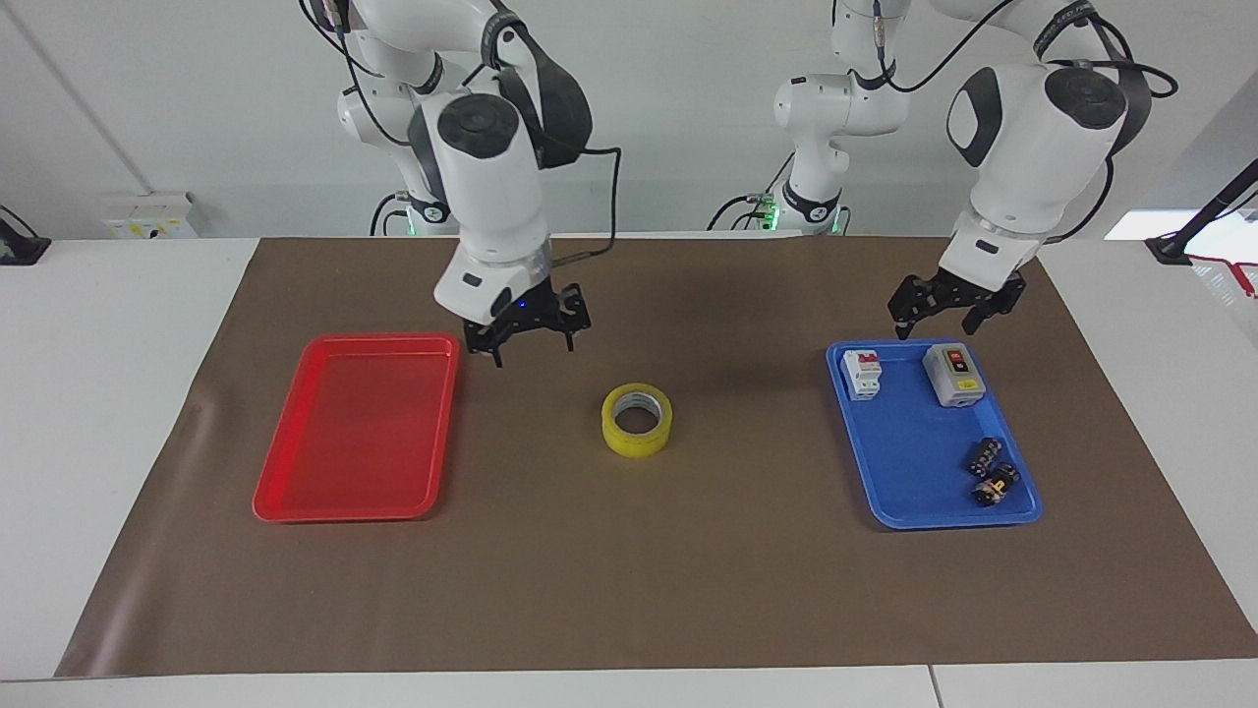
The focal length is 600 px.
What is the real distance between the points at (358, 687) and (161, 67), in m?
1.634
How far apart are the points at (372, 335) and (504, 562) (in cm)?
47.0
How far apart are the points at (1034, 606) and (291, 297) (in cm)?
131.7
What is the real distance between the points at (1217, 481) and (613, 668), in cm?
99.7
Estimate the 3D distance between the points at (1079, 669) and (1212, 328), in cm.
77.7
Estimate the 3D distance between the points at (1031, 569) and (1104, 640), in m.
0.113
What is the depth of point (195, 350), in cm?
105.9
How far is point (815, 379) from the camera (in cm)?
105.1
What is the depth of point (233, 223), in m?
1.949
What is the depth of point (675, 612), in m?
0.824
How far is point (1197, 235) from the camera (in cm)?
121.9
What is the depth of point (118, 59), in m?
1.513
